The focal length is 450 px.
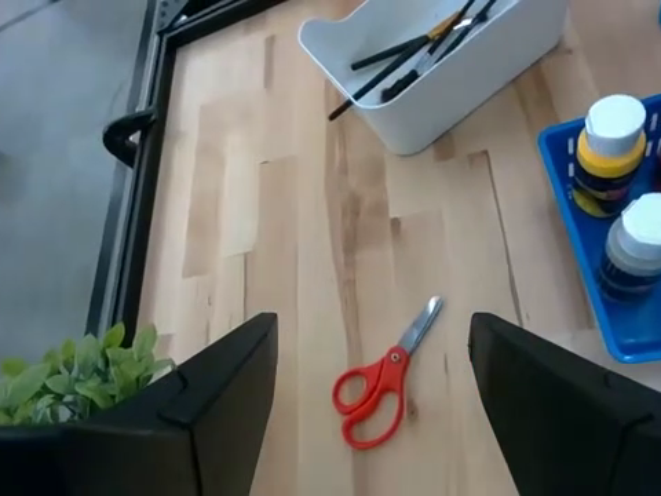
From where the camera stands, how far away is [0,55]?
3054mm

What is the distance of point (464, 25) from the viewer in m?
0.410

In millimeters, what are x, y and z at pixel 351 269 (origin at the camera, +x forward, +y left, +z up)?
(378, -18, -18)

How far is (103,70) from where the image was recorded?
8.126 ft

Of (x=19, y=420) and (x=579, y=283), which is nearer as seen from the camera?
(x=19, y=420)

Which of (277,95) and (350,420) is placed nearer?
(350,420)

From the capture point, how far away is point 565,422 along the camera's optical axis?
6.9cm

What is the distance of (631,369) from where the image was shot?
0.271 m

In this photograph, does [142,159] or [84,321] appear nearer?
[142,159]

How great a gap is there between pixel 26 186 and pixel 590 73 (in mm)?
2710

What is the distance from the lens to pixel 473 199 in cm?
35.6

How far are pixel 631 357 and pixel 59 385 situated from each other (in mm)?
328

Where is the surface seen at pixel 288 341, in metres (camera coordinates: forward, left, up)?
(0.377, 0.035, -0.079)

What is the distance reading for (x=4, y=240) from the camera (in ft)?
7.410

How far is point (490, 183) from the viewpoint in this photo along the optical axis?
35.4 centimetres

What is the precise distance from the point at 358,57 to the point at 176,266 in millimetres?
280

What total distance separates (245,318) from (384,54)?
28.3 centimetres

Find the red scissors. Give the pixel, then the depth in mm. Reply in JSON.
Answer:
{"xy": [383, 379], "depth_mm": 326}
